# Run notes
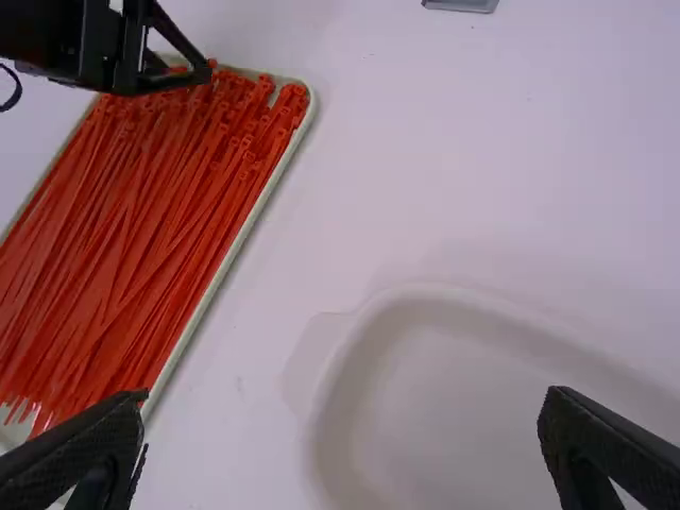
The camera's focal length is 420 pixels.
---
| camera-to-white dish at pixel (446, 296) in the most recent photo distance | 23.2 cm |
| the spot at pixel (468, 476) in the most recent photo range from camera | 22.8 cm |
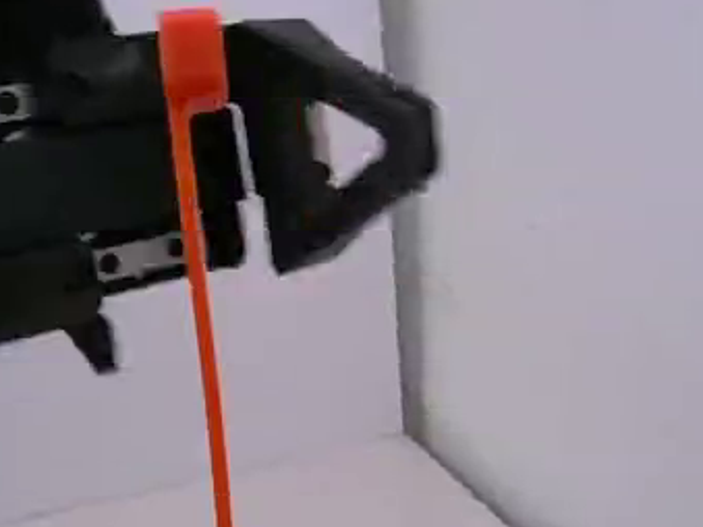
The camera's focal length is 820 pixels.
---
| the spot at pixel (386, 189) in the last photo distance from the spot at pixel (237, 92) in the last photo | 6.4 cm |
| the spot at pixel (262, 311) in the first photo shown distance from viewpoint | 30.6 cm |
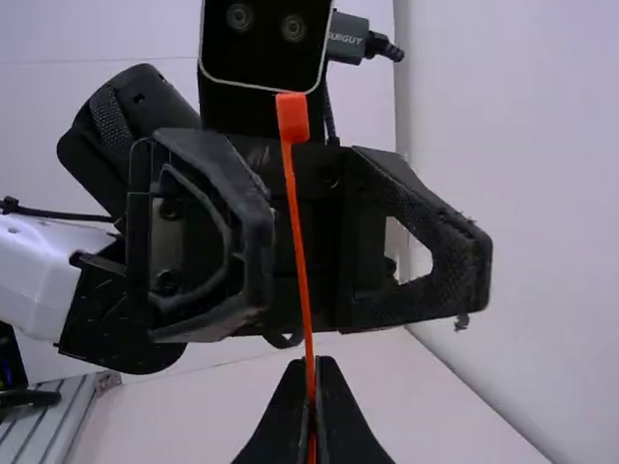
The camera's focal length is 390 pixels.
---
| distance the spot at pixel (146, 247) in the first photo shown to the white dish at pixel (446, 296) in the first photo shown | 24.9 cm |
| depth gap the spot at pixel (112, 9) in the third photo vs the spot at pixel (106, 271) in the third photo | 42.7 cm |
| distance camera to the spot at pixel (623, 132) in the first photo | 27.1 cm |
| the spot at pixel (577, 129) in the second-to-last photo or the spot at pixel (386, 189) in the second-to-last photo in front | the spot at pixel (386, 189) in the second-to-last photo |
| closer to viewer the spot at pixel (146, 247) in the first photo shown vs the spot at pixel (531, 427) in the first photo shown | the spot at pixel (531, 427) in the first photo shown |
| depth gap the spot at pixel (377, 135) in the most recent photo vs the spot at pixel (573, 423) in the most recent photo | 28.7 cm |
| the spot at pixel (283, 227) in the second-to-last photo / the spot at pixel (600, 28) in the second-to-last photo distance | 47.0 cm |
